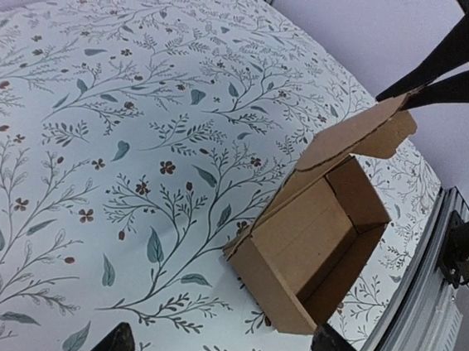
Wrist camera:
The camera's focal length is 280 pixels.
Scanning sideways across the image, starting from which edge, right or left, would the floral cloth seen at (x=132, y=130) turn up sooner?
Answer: left
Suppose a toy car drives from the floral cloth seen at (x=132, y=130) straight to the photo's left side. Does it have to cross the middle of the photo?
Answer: no
